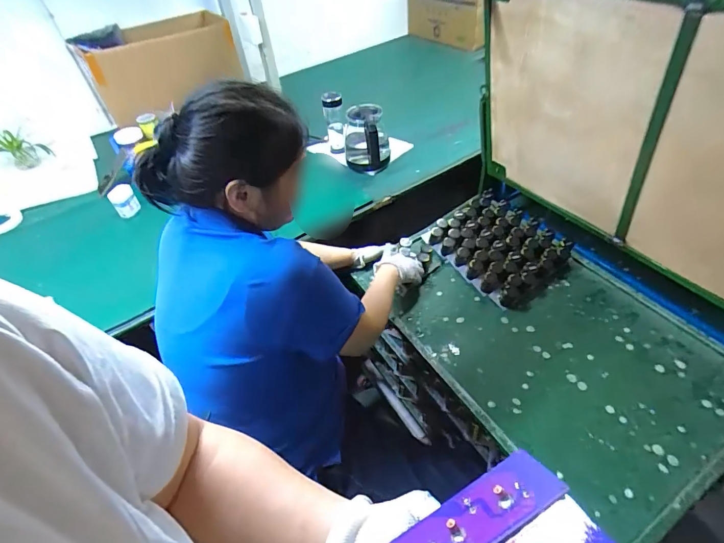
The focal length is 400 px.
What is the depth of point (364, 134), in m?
1.18
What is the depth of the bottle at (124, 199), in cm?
119.0
